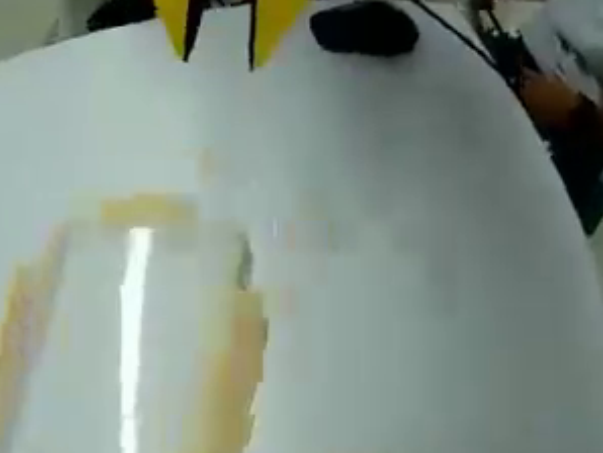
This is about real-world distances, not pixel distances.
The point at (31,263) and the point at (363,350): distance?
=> 0.222 metres
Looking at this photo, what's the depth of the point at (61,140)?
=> 0.305 metres
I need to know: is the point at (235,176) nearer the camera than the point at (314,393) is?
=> no
